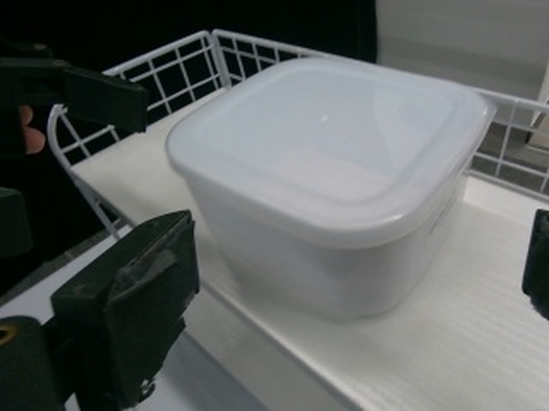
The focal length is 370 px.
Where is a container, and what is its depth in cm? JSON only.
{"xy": [319, 158], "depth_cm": 15.0}
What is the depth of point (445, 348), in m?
0.15
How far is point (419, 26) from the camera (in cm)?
157.4
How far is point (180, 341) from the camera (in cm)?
38.4
